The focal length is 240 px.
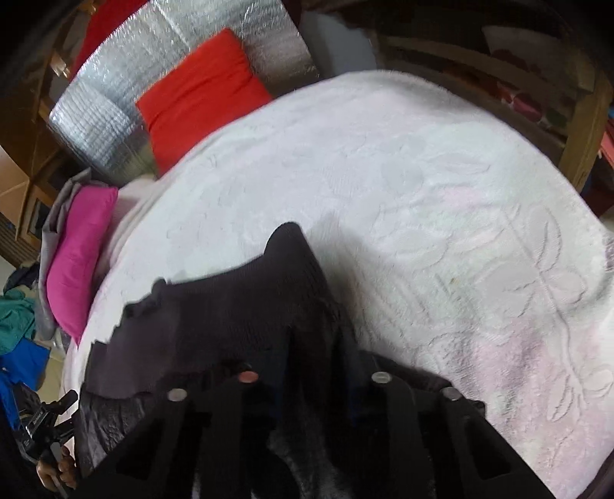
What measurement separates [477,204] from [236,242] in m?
0.236

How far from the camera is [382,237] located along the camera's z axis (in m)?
0.177

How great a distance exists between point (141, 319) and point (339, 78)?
0.569 metres

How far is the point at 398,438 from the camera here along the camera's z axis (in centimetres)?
5.1

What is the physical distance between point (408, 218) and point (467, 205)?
0.183 feet

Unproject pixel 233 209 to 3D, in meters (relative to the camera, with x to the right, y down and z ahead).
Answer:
(-0.095, -0.075, 0.272)

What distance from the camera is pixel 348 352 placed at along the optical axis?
0.096 metres

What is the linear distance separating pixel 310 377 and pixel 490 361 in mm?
114

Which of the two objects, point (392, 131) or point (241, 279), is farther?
point (392, 131)

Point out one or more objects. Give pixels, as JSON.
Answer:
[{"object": "ribbed band", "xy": [238, 307]}]

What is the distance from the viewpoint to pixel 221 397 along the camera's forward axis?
68mm

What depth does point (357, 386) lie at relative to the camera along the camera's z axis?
76mm

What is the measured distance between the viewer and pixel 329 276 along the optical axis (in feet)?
0.591

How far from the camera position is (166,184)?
0.446 meters

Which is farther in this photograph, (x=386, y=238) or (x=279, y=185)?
(x=279, y=185)

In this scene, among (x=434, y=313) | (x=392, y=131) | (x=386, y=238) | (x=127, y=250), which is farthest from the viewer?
(x=127, y=250)

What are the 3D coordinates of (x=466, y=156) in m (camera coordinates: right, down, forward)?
(0.159, -0.116, 0.181)

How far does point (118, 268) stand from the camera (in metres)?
0.385
